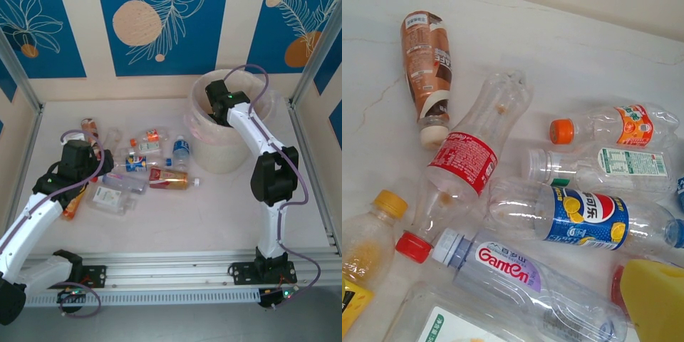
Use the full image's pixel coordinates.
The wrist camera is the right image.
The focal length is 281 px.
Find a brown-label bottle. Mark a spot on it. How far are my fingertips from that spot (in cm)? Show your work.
Where the fingertips would meet: at (482, 274), depth ≈ 9.4 cm
Brown-label bottle: at (428, 64), depth ≈ 31.7 cm
Ahead = object depth - fingertip depth = 31.7 - 9.4 = 22.3 cm
Right of the fingertips ≈ -5.8 cm
Down from the fingertips ≈ -15.5 cm
Total distance = √(ahead² + right² + down²) = √(22.3² + (-5.8)² + (-15.5)²) = 27.8 cm
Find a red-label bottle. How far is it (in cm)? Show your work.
Location: (467, 160)
Edges: (439, 149), (488, 178)
Size in the image = √((488 - 439)² + (178 - 149)²) = 57 px
Real size ≈ 5.7 cm
Distance = focal length · real size / size in the image = 281 · 5.7 / 57 = 28.1 cm
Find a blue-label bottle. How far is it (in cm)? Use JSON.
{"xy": [584, 217], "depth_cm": 26.5}
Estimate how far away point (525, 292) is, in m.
0.239
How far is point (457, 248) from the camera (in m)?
0.251
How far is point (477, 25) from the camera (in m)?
0.430
